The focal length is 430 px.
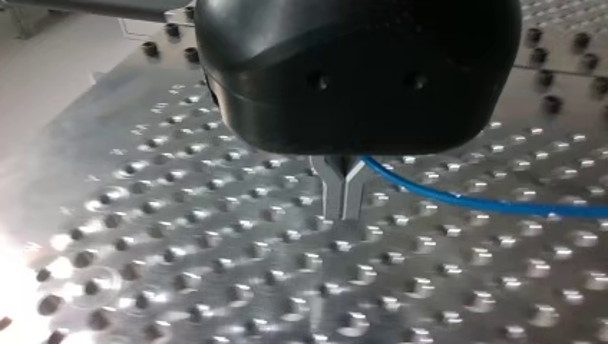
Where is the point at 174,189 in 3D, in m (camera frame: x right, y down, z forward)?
(-0.058, 0.004, 0.190)

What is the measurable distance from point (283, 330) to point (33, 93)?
1700 mm

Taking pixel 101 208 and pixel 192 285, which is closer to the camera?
pixel 192 285

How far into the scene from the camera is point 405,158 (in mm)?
205

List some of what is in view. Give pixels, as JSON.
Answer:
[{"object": "blue cable", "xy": [465, 201]}]

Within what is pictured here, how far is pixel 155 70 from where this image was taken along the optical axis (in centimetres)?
26.7

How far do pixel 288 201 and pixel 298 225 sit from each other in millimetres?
14

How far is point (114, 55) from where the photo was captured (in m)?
1.71

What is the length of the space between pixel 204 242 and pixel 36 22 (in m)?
2.16

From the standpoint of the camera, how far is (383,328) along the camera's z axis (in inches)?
5.56

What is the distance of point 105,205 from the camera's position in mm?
183

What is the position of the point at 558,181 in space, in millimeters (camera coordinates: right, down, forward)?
(111, 0, 194)

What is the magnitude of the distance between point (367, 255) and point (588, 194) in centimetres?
10.4

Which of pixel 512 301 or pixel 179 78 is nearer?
pixel 512 301

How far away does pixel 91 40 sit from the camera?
179.5cm

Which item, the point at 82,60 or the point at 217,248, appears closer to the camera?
the point at 217,248

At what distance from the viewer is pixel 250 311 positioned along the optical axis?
0.15m

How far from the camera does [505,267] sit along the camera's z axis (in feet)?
0.52
